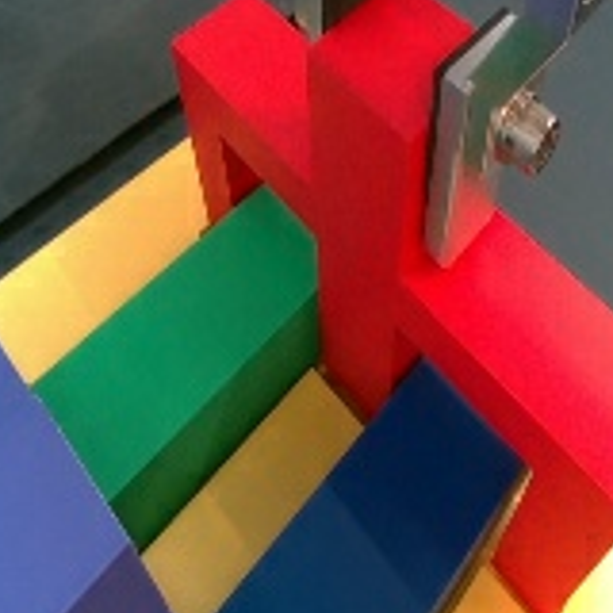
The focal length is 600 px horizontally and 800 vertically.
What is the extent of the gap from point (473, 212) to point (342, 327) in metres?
0.060

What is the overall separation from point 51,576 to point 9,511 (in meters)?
0.012

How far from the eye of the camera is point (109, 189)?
0.322m

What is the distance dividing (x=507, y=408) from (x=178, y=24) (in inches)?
10.91

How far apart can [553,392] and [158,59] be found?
0.277 m

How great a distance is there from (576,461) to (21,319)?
185mm

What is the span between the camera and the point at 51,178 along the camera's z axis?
1.024ft

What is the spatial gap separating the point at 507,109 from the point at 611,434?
0.055 meters

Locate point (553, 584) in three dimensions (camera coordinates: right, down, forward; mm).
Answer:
(64, 54, 150)

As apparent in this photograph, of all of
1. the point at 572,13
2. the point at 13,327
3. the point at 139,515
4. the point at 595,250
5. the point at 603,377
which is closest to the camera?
the point at 572,13

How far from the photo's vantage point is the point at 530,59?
0.346 feet

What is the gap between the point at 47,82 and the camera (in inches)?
12.17

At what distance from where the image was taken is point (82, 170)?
1.078ft

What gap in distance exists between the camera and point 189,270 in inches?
7.48

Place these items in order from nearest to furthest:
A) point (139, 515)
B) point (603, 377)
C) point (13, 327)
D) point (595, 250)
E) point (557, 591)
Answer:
point (603, 377), point (557, 591), point (139, 515), point (13, 327), point (595, 250)

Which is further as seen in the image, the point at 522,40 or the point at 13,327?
the point at 13,327

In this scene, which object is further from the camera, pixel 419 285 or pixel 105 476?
pixel 105 476

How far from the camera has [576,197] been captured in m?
0.316

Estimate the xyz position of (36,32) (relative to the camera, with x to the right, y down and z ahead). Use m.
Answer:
(-0.133, -0.102, 0.305)

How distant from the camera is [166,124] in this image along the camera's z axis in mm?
344

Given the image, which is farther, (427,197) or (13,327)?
(13,327)

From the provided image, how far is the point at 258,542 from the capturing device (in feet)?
0.589

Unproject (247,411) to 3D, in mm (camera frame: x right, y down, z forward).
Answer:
(-18, 25, 192)
